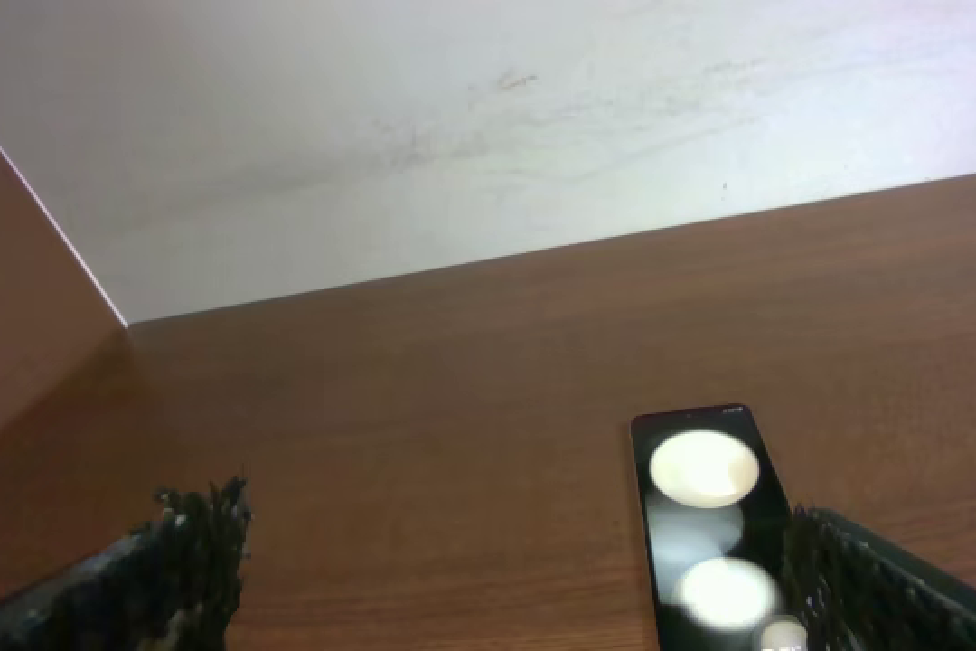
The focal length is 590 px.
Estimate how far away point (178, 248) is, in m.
0.651
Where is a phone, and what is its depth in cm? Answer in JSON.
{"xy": [713, 500], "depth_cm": 29.8}
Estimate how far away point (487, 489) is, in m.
0.347
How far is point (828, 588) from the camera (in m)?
0.088
